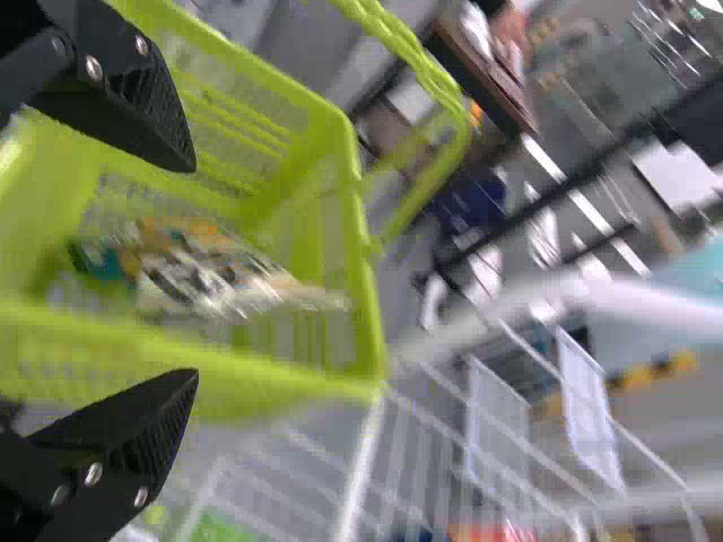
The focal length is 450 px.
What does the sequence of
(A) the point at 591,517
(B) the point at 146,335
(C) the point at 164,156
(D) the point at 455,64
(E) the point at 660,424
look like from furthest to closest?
(E) the point at 660,424, (D) the point at 455,64, (A) the point at 591,517, (B) the point at 146,335, (C) the point at 164,156

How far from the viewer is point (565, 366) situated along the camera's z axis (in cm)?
162.1

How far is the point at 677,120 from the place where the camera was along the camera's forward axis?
1.423 metres

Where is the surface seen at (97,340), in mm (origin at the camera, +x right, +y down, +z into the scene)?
(-140, 38, 230)

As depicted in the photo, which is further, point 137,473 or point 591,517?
point 591,517

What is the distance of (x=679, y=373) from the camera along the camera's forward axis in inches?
64.57

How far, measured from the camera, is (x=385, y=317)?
6.275 ft

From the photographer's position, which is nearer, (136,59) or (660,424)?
(136,59)

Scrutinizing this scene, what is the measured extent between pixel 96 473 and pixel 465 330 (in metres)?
0.232

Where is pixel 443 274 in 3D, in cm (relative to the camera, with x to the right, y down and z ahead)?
(39.4, 3.4, 228.9)

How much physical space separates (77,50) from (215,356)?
0.184 meters

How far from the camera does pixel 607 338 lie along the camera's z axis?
2.010 meters

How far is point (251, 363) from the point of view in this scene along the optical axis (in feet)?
0.877

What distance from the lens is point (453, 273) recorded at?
7.732 ft

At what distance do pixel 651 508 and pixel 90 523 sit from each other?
0.432m

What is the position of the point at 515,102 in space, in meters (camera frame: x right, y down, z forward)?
(0.351, -0.392, 1.042)

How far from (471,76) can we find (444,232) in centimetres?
163.0

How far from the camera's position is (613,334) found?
1995mm

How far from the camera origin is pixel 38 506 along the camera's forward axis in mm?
87

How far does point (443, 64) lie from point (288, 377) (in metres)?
0.926

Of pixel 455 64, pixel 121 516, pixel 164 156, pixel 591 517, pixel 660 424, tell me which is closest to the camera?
pixel 121 516

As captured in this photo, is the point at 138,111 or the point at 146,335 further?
the point at 146,335

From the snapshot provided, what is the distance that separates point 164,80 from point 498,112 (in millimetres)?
998
